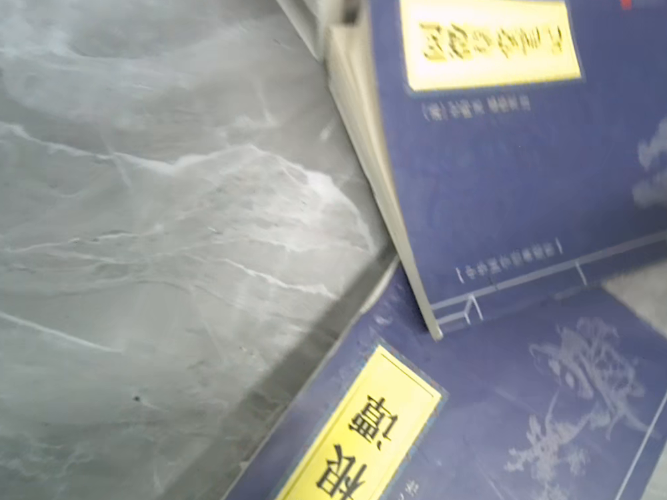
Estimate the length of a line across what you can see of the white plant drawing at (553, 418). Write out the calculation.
Real span ≈ 6.6 cm
Endpoints: (507, 462), (623, 355)
Span in pixels = √((623 − 507)² + (462 − 355)²) = 158 px
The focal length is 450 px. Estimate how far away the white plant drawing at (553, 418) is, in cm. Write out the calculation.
Depth = focal length × real span ÷ span in pixels = 450 × 6.6 ÷ 158 = 18.8 cm
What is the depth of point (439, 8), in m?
0.172
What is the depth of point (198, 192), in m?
0.195
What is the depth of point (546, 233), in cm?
18.2
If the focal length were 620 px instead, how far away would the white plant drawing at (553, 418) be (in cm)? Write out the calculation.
Depth = focal length × real span ÷ span in pixels = 620 × 6.6 ÷ 158 = 25.9 cm
